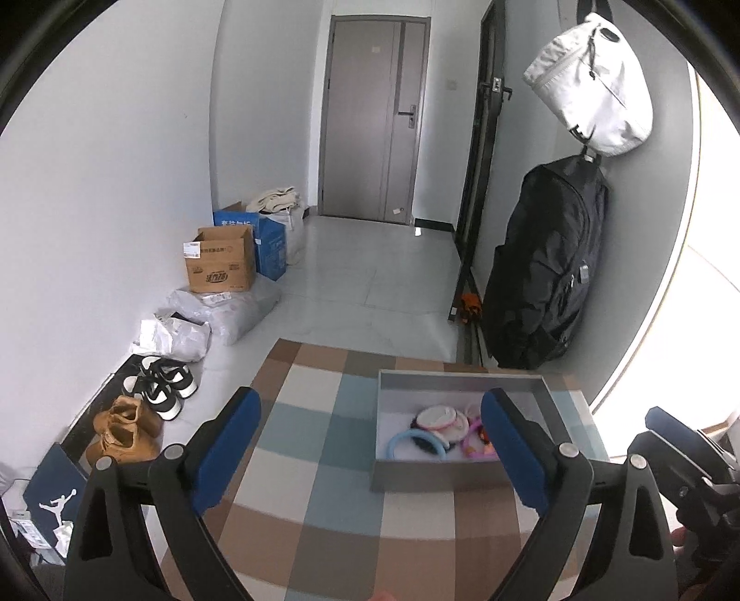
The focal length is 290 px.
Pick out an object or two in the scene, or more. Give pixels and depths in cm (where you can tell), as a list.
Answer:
- blue ring (407, 439)
- checkered desk (324, 463): 23.6 cm

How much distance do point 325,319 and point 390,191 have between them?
5.293 feet

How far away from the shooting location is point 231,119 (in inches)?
40.80

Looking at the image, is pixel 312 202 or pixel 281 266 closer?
pixel 281 266

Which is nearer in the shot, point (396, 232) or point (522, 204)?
point (522, 204)

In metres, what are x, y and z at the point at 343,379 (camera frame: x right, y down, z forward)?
(-0.030, 0.075, 0.330)

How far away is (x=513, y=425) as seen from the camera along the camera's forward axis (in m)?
0.08

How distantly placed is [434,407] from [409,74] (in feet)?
8.22

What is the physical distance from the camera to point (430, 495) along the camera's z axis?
213mm

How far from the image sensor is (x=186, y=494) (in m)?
0.05

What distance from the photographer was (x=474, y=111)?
1.76m

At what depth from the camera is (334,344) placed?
1023 millimetres

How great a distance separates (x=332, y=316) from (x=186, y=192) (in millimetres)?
814

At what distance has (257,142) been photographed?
52.33 inches

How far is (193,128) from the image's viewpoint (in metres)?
0.79

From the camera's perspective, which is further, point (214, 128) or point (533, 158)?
point (214, 128)

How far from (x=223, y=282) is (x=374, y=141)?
181.2 centimetres

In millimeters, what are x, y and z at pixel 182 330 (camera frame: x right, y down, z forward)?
(-662, 52, 856)
